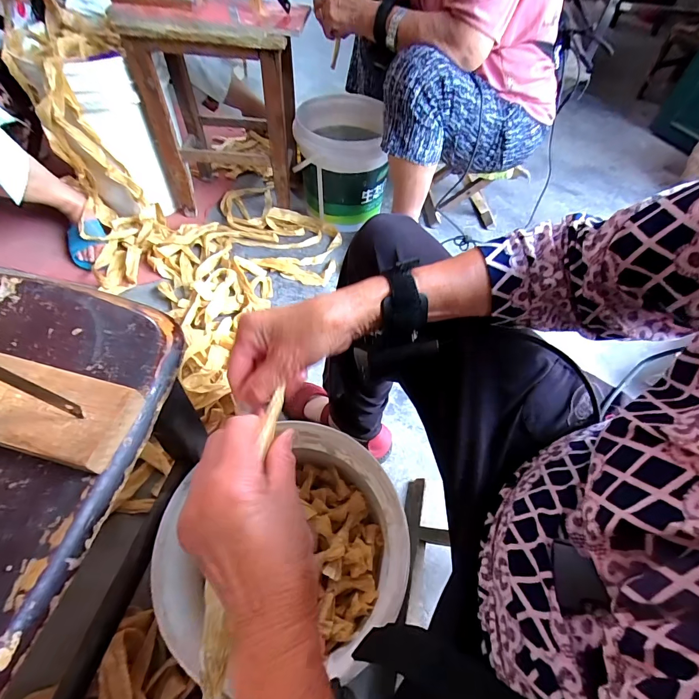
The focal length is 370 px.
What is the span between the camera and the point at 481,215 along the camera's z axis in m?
1.163

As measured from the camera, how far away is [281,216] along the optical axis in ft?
3.399

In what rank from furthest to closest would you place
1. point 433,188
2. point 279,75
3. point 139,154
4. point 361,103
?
point 433,188 > point 361,103 > point 139,154 > point 279,75

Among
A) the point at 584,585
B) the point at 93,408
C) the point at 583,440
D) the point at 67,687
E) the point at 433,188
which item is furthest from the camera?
the point at 433,188

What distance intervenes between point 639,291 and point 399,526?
322 mm

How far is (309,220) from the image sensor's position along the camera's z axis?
106.1 centimetres

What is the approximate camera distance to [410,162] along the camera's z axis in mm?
740

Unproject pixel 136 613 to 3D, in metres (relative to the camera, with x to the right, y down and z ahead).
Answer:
(-0.300, 0.373, 0.523)

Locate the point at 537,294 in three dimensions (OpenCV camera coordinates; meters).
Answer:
(0.150, -0.044, 0.295)

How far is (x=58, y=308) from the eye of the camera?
333 millimetres

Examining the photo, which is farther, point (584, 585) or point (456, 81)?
point (456, 81)

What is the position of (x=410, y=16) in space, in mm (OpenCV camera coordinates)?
(106, -578, 642)

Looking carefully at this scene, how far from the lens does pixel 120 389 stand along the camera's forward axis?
26.9cm

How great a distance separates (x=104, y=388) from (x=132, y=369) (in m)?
0.034

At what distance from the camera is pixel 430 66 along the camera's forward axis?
63.1 cm

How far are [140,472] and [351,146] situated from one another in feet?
2.615

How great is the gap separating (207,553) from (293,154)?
42.25 inches

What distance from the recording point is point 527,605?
0.754ft

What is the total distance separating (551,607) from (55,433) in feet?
1.091

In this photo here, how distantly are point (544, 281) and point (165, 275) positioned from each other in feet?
2.906

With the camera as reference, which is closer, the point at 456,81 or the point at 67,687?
the point at 67,687

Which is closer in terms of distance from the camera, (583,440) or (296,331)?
(296,331)

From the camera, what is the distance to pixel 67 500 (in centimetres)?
24.5
